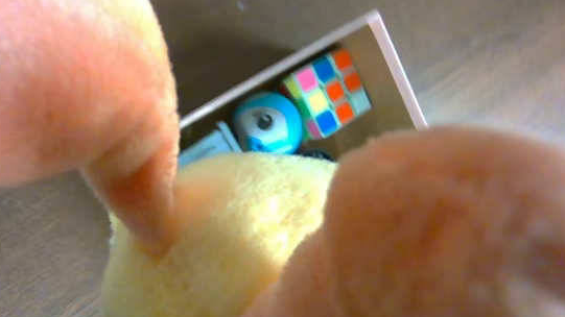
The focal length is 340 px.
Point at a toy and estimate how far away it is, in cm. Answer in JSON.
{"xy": [265, 118], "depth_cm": 26.0}
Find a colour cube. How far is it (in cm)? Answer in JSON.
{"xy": [324, 88], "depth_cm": 27.4}
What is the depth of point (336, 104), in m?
0.28
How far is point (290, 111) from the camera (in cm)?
26.6
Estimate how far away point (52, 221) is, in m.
0.27
